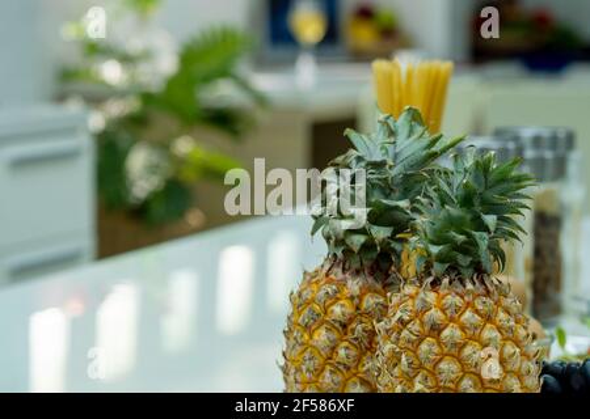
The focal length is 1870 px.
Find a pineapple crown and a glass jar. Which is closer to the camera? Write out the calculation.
Pineapple crown: at (383, 189), depth: about 121.3 cm
Glass jar: at (551, 216), depth: about 193.1 cm
Depths: 121.3 < 193.1
Closer to the camera: pineapple crown
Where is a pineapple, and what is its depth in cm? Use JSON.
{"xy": [358, 262], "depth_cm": 122.5}
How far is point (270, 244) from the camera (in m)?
2.300
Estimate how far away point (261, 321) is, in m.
1.842
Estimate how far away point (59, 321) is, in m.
1.796
